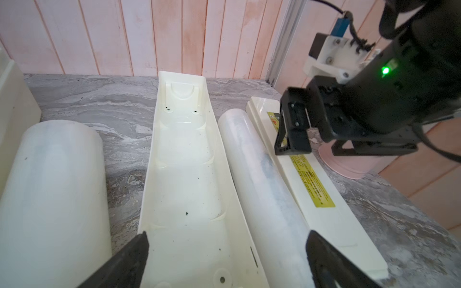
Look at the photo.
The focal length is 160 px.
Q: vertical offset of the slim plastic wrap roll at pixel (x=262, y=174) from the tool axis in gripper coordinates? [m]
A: down: 0.027 m
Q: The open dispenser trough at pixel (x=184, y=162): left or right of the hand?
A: left
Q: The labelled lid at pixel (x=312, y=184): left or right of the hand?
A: right
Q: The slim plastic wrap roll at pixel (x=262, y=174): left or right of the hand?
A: right
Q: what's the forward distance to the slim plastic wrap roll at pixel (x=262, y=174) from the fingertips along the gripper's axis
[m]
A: 0.098 m
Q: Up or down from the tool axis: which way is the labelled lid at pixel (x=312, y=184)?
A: down
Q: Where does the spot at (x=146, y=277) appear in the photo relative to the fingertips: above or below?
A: below
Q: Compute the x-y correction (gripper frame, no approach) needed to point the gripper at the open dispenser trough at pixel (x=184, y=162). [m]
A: left: 0.064 m, down: 0.043 m
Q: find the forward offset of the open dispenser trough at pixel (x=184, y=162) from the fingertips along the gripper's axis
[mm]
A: 149 mm
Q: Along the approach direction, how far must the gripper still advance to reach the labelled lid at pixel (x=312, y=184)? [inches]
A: 4.6 in
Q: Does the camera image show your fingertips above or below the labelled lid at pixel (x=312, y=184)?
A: below
